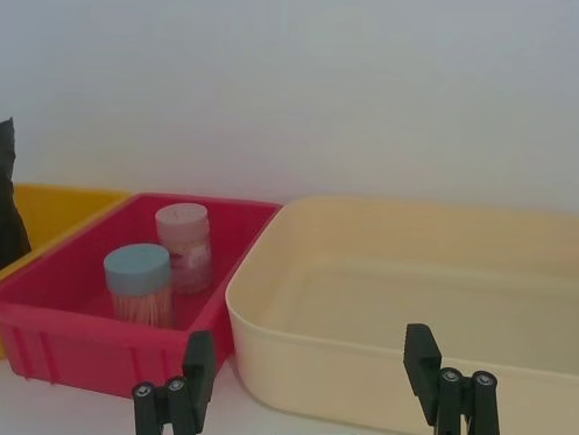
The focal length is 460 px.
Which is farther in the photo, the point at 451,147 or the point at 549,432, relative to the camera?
the point at 451,147

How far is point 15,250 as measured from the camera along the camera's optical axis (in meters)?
0.432

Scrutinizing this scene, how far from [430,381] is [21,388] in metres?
0.324

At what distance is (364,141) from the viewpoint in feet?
1.633

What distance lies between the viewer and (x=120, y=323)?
30.5cm

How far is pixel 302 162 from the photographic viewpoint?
530 millimetres

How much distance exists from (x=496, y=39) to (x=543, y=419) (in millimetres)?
324

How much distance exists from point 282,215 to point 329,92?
0.457ft

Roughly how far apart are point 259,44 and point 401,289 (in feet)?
0.961

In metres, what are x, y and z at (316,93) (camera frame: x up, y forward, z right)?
(0.130, 0.491, 0.028)

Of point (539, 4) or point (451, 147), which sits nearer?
point (539, 4)

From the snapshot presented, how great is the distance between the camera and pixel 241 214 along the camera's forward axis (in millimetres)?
518

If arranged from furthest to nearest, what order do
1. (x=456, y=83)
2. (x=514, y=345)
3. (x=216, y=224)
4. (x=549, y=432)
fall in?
(x=216, y=224), (x=456, y=83), (x=514, y=345), (x=549, y=432)

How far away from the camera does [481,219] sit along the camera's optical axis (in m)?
0.473

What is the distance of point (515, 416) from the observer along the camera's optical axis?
0.866 feet

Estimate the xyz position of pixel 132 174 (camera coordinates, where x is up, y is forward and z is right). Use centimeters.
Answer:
(5.6, 60.3, -20.6)

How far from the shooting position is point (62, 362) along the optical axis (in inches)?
13.00

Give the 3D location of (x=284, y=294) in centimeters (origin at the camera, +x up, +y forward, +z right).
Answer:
(-7.6, 45.1, -0.5)

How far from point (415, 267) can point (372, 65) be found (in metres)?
0.214

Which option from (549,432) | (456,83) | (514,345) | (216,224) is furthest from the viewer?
(216,224)

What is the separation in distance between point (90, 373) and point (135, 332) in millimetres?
67

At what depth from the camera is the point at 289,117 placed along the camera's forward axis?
1.676 feet

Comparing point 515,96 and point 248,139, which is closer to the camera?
point 515,96
